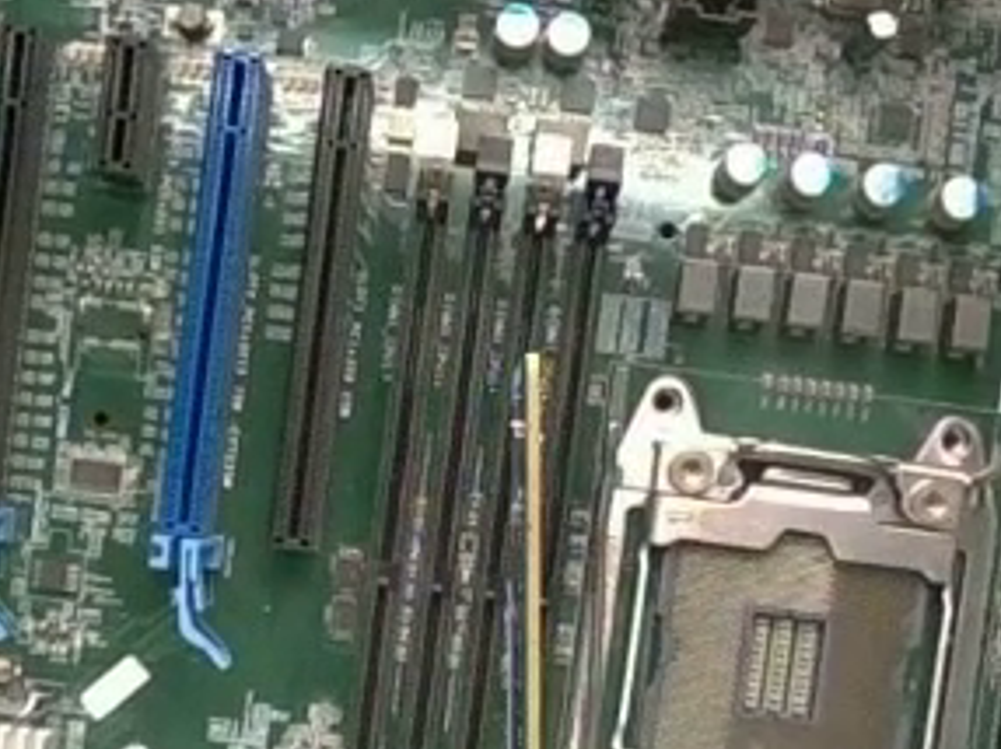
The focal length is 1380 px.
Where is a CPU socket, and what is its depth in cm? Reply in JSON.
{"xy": [778, 663], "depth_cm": 26.4}
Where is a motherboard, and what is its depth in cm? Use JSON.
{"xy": [390, 267], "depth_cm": 26.3}
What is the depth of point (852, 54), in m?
0.261
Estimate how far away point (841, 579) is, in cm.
26.3
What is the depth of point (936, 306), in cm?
25.9
